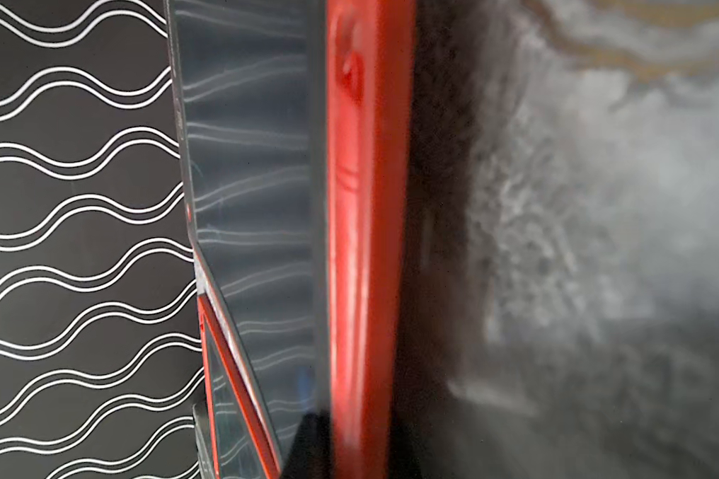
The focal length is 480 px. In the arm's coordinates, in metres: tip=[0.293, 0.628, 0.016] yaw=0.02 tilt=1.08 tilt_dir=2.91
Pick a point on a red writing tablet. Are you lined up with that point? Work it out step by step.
Red writing tablet: pixel (369, 166)
Where the gripper would land if lowered vertically: (385, 433)
Offset right in the picture ~ 0.017 m (measured parallel to the ground, though from here the point appears left of the landing spot)
Offset up in the picture ~ 0.058 m
Picture right, in the arm's axes = (cos(yaw), sin(yaw)) = (cos(0.02), sin(0.02)) = (1.000, 0.020)
Picture up, in the arm's axes = (-sin(yaw), cos(yaw)) = (-0.020, 1.000)
Move = offset right * picture right + offset up * picture up = 0.017 * (1.000, 0.020) + 0.058 * (-0.020, 1.000) = (0.016, 0.058) m
Target = tip + move = (0.293, 0.628) + (0.016, 0.058) = (0.309, 0.686) m
Length of the move = sqrt(0.016**2 + 0.058**2) = 0.060 m
Lined up (within 0.02 m)? 0.060 >= 0.02, so no
